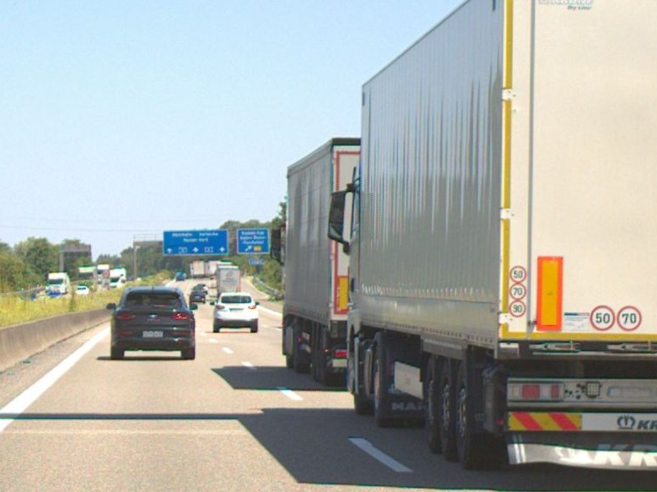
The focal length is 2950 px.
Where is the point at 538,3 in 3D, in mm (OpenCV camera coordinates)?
(1572, -1810, 22278)

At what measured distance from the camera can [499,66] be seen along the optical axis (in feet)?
80.6

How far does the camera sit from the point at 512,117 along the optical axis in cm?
2384

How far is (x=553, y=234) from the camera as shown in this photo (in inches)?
854

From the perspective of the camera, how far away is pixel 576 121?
2162cm

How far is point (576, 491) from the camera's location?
75.1 feet

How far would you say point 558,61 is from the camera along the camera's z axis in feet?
71.0

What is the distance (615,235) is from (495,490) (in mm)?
2382

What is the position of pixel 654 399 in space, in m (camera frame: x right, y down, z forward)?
(2.40, 1.13, 21.91)

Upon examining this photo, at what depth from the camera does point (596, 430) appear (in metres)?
21.8

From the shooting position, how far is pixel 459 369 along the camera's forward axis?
92.8 ft

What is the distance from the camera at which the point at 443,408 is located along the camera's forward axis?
32321mm

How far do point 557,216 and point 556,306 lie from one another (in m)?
0.66

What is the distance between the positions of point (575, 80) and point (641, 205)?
1021 mm

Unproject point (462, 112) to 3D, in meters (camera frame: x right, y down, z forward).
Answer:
(1.25, -1.24, 27.59)
